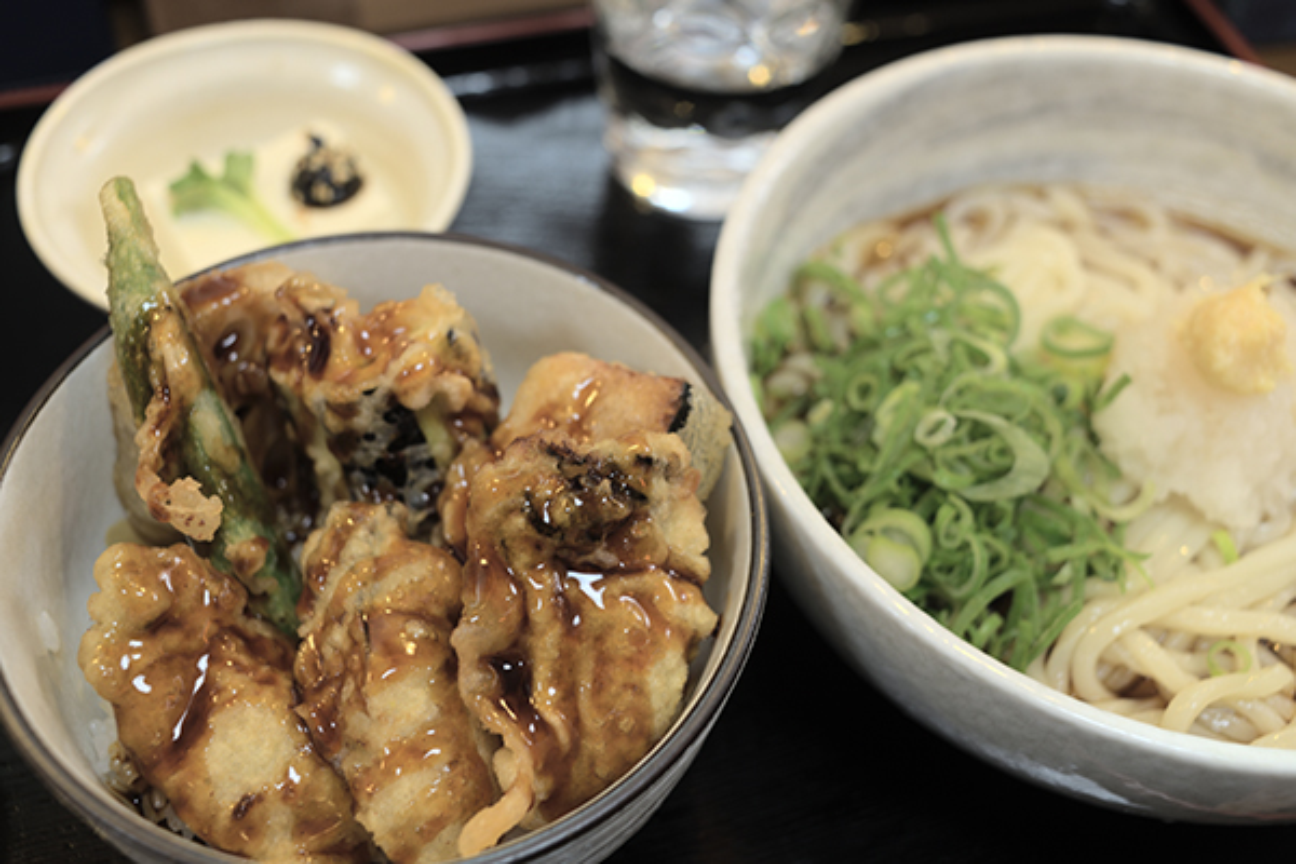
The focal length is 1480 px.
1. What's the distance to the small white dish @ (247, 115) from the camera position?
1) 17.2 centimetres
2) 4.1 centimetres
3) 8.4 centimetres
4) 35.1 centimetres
4)
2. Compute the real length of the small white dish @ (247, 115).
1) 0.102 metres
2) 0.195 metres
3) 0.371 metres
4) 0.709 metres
1)
